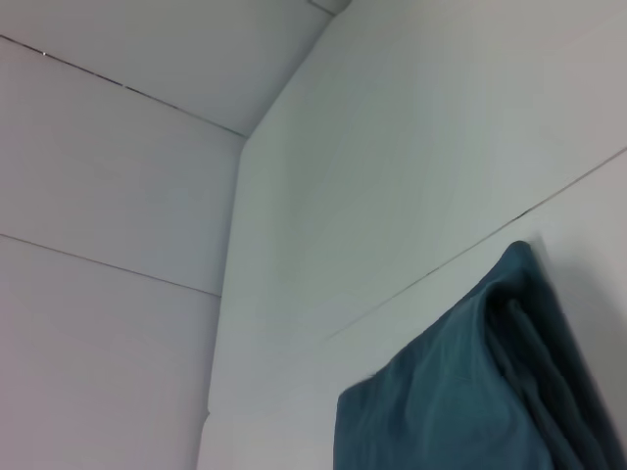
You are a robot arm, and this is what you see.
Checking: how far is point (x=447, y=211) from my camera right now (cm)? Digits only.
55.3
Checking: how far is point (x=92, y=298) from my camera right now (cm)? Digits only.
100.4
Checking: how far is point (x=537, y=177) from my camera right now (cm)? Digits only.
46.1
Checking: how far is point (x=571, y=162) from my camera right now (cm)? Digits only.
43.5
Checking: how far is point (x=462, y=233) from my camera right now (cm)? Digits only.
52.2
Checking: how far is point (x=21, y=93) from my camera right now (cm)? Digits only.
110.1
